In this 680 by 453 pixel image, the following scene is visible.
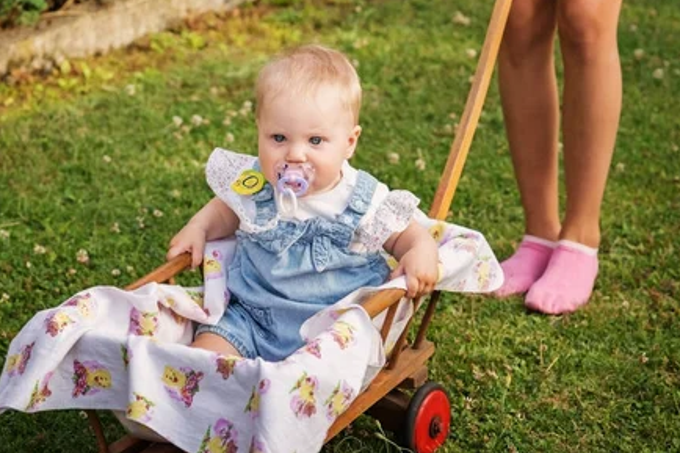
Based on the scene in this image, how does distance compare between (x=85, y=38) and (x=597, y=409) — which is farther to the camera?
(x=85, y=38)

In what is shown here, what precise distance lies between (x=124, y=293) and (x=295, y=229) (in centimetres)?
46

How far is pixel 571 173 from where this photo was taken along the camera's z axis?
4295mm

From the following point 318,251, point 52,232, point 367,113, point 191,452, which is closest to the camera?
point 191,452

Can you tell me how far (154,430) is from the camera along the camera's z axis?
284 cm

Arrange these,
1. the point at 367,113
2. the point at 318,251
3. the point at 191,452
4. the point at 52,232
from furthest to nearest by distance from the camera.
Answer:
1. the point at 367,113
2. the point at 52,232
3. the point at 318,251
4. the point at 191,452

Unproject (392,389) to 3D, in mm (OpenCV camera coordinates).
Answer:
(133, 414, 3492)

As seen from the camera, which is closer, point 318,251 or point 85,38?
point 318,251

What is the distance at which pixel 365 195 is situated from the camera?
11.1 ft

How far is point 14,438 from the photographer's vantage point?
11.5 ft

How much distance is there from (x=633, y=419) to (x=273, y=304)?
1049 millimetres

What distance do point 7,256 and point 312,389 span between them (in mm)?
1969

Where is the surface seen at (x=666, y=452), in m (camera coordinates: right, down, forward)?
(0.84, 0.58, 3.53)

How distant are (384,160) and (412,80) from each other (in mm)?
922

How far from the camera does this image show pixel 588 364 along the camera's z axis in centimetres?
395

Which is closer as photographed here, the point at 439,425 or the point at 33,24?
the point at 439,425

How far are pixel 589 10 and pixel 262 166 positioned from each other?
1.18m

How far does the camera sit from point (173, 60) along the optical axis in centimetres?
625

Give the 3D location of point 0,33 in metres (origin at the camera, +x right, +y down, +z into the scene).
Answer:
(-1.47, -0.83, 5.95)

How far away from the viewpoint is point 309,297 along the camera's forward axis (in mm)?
3375

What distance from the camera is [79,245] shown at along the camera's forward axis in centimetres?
456

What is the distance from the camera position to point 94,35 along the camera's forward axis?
6.21 m

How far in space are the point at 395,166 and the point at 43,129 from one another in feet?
4.58
